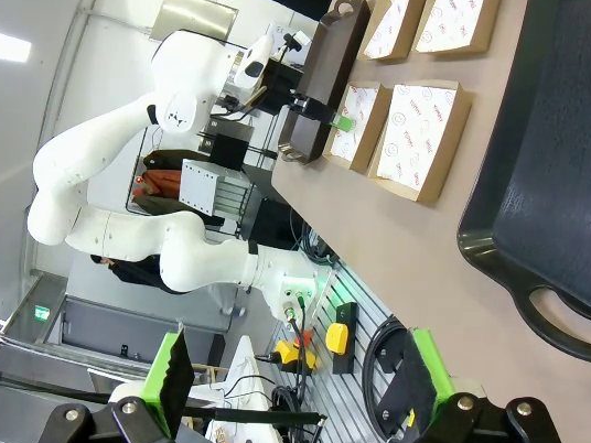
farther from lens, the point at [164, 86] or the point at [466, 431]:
the point at [164, 86]
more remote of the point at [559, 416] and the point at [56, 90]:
the point at [56, 90]
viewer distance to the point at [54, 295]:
13.4 feet
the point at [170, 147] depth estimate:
13.3 feet
